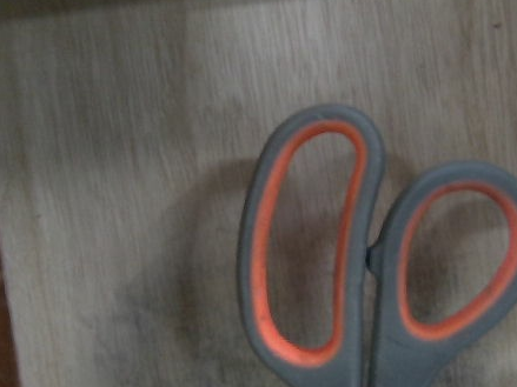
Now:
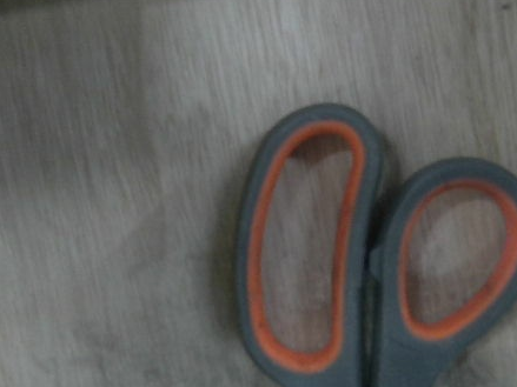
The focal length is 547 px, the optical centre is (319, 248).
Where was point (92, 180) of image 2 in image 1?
[137, 160]
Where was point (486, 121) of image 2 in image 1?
[478, 122]
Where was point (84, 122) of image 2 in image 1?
[132, 110]
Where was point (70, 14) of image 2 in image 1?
[124, 16]
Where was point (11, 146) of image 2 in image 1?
[67, 127]
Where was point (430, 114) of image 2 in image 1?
[430, 114]
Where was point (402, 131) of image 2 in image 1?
[406, 127]
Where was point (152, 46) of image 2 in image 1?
[195, 46]
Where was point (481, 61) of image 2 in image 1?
[474, 71]
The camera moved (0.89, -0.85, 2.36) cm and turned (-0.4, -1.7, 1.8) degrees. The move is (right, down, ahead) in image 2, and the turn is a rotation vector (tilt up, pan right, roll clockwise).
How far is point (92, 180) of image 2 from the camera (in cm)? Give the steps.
Same point in image 1: (137, 160)
Lens distortion: small
With the camera's turn undone = (137, 160) rotated by (0.4, 1.7, -1.8) degrees = (152, 162)
Parallax in x = 152 - 92 = 60 px
Pixels from centre = 152 - 319 = -167 px
Depth = (focal length * move right - pixels from centre * move ahead) / parallax = (547 * 0.89 - (-167) * 2.36) / 60 = (486.83 - (-394.12)) / 60 = 880.95 / 60 = 14.7 cm
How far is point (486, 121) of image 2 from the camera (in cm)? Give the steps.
Same point in image 1: (478, 122)
Lens distortion: small
With the camera's turn undone = (478, 122) rotated by (0.4, 1.7, -1.8) degrees = (492, 112)
Parallax in y = 112 - 121 = -9 px, too small to triangulate
Depth ≈ 14.3 cm
